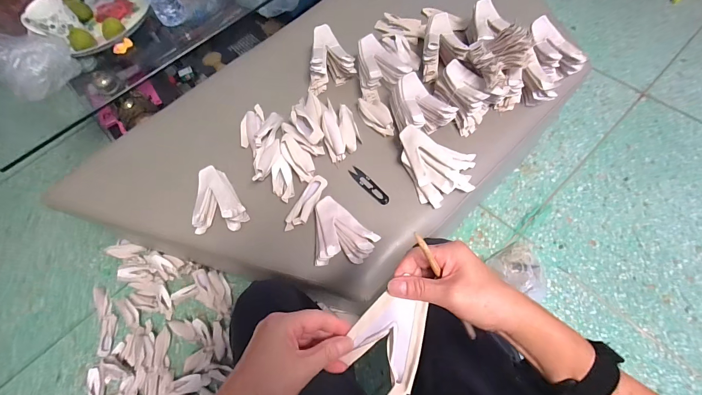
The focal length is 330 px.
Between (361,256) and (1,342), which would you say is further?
(1,342)

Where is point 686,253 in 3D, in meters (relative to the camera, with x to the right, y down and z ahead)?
(0.913, 0.153, 0.885)

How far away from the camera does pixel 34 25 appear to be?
0.757 m

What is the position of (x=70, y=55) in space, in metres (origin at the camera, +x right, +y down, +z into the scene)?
(-0.618, -0.314, 0.718)

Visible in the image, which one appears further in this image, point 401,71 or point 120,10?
point 120,10

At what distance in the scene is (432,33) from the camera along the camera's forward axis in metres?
0.699

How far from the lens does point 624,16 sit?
1.328 m

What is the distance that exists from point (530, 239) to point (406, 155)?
1.826ft

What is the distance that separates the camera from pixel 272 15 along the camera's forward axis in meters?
1.278

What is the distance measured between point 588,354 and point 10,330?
1.289 meters

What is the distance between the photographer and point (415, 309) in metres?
0.307

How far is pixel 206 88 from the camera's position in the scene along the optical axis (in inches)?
31.44

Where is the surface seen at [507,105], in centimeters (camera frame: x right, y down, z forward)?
(31.5, -18.5, 65.7)

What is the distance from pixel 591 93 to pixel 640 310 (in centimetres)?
71.6

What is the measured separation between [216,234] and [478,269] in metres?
0.482

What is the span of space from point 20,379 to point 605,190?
1684 millimetres

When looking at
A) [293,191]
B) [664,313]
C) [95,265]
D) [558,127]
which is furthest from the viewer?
[558,127]

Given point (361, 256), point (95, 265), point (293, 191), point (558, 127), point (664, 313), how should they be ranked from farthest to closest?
point (558, 127)
point (95, 265)
point (664, 313)
point (293, 191)
point (361, 256)

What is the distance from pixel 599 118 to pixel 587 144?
125mm

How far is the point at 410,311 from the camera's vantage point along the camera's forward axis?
308mm

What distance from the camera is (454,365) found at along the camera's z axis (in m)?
0.450

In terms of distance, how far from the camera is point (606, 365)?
26.2 centimetres
